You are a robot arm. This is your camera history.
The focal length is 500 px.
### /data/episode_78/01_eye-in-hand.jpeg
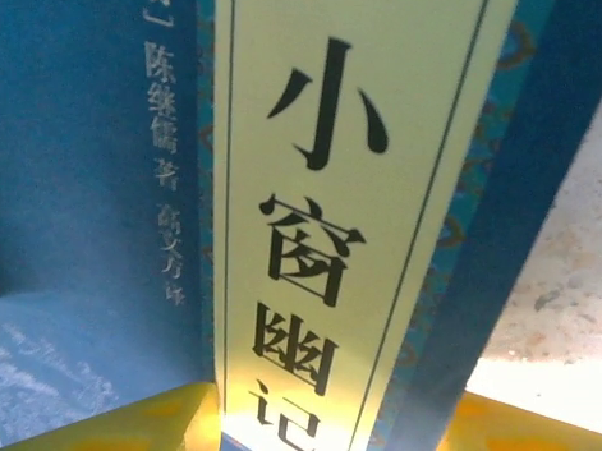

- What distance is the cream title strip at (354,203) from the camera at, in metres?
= 0.062
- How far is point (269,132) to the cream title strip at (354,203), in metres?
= 0.014
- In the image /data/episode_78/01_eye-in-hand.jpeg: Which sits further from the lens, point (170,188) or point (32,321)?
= point (32,321)
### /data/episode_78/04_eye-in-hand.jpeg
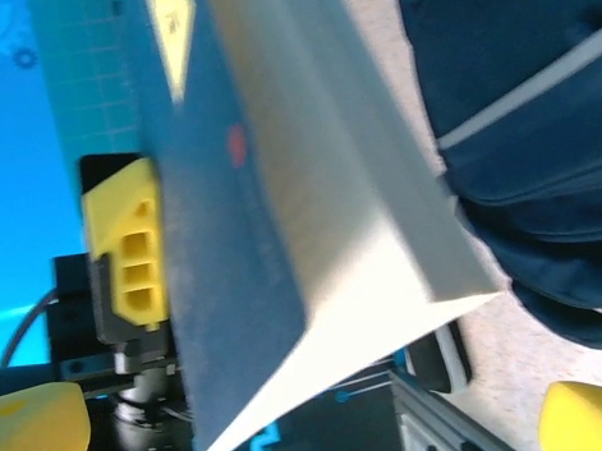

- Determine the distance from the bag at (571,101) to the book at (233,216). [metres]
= 0.220
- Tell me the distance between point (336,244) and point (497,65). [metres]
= 0.279
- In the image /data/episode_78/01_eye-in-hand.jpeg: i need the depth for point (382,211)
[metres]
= 0.060
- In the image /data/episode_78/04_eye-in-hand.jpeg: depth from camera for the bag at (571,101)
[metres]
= 0.249
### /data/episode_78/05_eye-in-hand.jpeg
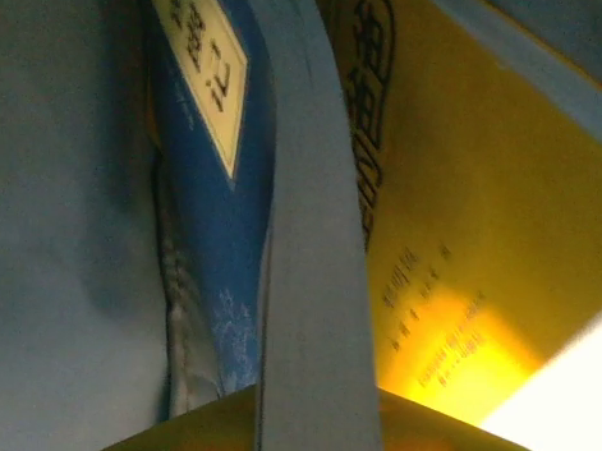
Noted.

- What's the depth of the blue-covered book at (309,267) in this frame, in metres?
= 0.069
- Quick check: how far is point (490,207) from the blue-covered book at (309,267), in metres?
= 0.040
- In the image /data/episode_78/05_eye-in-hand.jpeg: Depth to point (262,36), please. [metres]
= 0.088
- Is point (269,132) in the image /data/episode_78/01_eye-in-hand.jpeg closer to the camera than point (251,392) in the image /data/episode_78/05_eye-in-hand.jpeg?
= yes
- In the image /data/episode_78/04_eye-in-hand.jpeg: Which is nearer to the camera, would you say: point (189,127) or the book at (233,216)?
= book at (233,216)
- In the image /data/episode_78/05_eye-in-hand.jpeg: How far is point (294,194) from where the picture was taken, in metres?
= 0.074
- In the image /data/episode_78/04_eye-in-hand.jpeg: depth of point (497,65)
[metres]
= 0.303
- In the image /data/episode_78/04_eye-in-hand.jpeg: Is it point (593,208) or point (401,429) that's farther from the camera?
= point (401,429)
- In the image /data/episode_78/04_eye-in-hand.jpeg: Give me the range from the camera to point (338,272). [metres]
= 0.070
